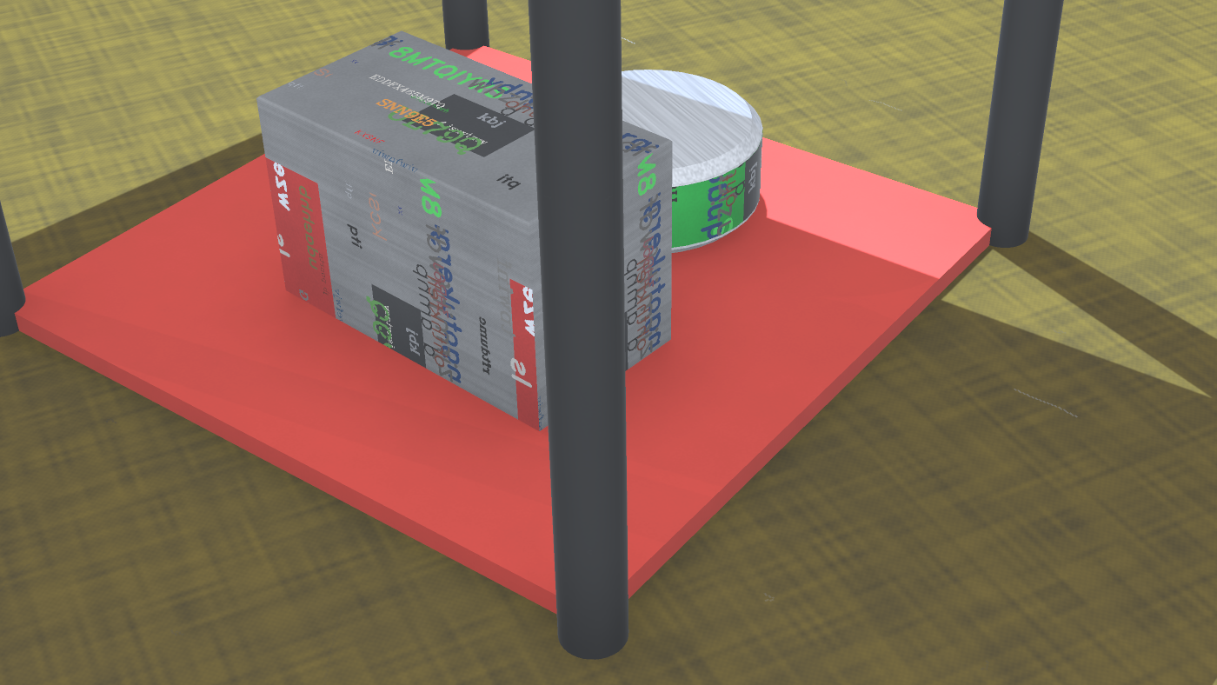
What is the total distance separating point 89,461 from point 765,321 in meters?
0.23

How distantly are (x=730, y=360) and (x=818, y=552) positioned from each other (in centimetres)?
8.7

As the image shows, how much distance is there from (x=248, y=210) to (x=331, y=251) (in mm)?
91

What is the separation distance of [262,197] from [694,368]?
0.642 feet

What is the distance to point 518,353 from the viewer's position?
51.8 cm

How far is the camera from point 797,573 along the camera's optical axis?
0.49 meters

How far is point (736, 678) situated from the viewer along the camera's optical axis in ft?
1.50

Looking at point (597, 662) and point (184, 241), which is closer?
point (597, 662)

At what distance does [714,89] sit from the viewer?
0.64 metres

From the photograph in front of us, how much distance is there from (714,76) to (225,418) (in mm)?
297

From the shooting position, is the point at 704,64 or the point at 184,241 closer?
the point at 184,241

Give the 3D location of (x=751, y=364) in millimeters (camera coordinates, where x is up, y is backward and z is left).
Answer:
(-7, -558, -47)

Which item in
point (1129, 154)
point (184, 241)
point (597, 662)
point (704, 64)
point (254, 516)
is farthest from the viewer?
point (704, 64)

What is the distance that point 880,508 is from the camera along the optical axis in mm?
511

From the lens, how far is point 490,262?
0.51 meters

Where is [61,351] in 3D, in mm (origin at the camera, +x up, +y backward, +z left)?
(-3, -582, 187)

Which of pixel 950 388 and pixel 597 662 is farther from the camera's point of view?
pixel 950 388

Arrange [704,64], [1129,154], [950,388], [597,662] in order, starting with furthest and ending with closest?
[704,64] → [1129,154] → [950,388] → [597,662]

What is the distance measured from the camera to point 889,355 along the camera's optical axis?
0.57 m

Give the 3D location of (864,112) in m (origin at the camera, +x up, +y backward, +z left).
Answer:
(0.096, -0.712, -0.107)

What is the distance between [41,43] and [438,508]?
1.289 feet

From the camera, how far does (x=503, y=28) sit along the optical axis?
78.4 cm

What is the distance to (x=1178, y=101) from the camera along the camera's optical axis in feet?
2.35
